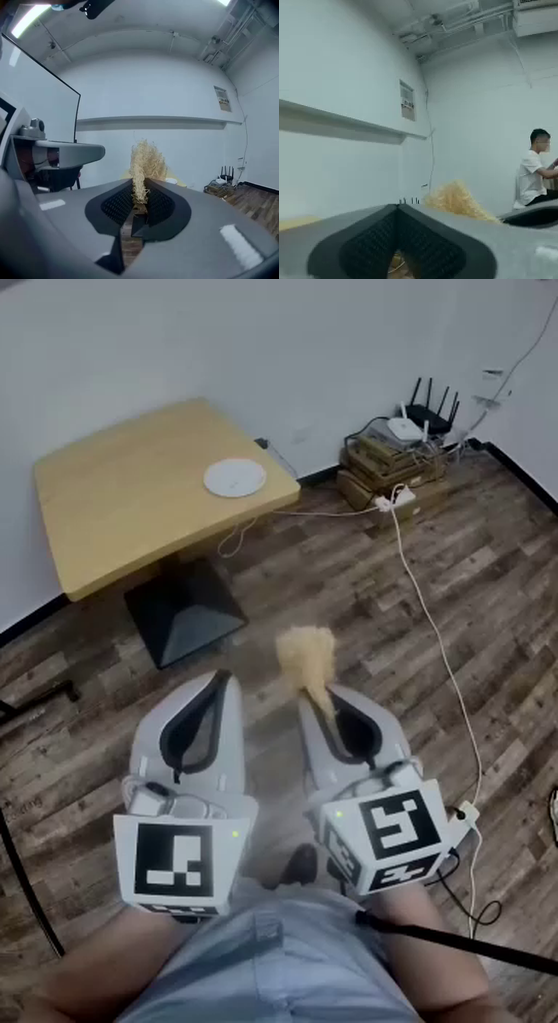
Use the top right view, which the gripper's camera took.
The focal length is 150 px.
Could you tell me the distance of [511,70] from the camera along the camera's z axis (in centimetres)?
215.1

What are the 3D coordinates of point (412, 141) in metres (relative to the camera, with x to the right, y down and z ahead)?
(-0.088, 0.031, 2.264)

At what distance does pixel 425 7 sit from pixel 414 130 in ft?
5.656

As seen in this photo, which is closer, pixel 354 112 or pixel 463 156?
pixel 354 112

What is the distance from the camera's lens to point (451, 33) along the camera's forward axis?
2348 millimetres

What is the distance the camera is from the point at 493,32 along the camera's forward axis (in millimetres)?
2191

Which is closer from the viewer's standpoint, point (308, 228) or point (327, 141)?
point (308, 228)

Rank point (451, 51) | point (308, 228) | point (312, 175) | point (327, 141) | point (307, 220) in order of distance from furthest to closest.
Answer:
point (451, 51) > point (327, 141) > point (312, 175) > point (307, 220) > point (308, 228)

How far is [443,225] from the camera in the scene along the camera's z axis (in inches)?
2.99

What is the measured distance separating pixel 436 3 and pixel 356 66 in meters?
1.457

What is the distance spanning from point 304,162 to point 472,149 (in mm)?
2192

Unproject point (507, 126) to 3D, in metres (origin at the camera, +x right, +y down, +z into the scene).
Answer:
(1.304, -0.162, 2.197)

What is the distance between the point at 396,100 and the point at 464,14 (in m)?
1.674

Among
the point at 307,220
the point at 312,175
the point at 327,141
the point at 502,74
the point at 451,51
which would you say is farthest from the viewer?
the point at 451,51

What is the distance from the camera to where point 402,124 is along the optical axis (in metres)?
1.909

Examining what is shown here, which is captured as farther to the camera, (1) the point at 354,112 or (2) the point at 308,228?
(1) the point at 354,112

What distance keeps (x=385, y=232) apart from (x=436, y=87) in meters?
2.746

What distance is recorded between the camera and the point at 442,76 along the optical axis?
102.74 inches

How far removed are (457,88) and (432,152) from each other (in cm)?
113.7

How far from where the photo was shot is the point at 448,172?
2.514 m

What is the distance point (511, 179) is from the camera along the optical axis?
2.149 m

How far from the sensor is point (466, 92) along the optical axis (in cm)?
243.8

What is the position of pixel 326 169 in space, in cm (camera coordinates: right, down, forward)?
(-71.1, 25.1, 108.9)
